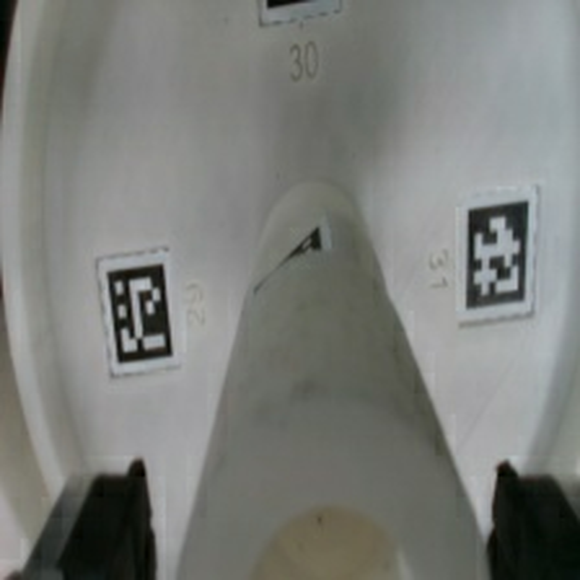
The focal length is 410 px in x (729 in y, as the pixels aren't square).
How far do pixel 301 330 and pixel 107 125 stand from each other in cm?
10.3

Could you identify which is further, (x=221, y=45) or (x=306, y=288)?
(x=221, y=45)

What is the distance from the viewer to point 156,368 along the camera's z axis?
151mm

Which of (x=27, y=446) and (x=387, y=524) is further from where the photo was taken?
(x=27, y=446)

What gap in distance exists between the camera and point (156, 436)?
15.5 centimetres

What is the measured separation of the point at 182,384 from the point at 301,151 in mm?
65

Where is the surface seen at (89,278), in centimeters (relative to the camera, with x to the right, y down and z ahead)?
(-7.2, -0.1, 14.5)

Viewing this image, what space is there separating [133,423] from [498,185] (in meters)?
0.138

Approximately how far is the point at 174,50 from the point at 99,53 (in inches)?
0.95

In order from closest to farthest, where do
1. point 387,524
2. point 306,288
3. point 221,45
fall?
point 387,524 < point 306,288 < point 221,45

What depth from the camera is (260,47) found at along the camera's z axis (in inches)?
5.15

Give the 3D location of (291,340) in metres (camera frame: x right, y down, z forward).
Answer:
(0.000, 0.005, 0.061)

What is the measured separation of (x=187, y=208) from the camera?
0.140 metres

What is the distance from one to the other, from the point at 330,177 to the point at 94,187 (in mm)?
80

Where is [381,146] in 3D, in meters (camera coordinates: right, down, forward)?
(0.029, -0.026, 0.135)

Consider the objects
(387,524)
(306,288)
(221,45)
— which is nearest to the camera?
(387,524)

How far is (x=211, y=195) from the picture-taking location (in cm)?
13.9

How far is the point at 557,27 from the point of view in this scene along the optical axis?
127mm

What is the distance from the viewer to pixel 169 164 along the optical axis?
138 mm

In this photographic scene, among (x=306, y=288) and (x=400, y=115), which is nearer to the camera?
(x=306, y=288)

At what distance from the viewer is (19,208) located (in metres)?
0.130

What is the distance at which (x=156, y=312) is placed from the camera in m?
0.147

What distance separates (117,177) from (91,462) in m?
0.063
